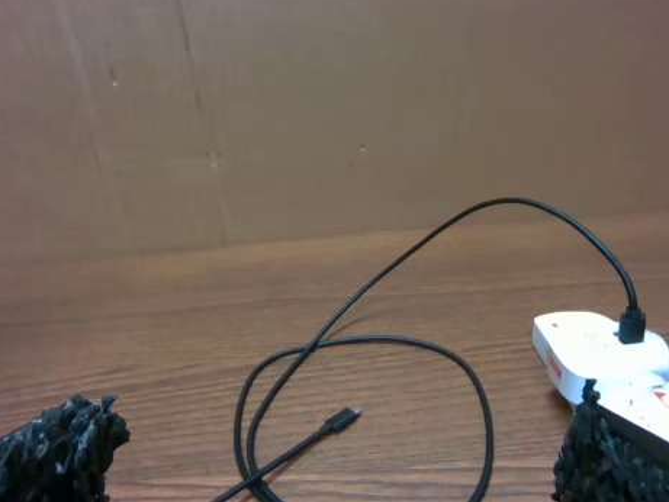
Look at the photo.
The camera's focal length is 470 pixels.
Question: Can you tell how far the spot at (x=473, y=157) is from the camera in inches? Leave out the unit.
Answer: 23.2

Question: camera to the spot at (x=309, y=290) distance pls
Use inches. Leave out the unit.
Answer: 20.1

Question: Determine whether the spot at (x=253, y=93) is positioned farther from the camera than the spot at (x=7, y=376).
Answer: Yes.

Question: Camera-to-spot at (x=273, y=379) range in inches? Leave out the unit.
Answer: 15.3

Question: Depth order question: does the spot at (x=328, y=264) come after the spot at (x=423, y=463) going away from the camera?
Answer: Yes.

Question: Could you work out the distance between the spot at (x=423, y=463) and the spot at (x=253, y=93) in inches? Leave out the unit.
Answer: 17.6

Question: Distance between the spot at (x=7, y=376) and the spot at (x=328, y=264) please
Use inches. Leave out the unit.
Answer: 13.2

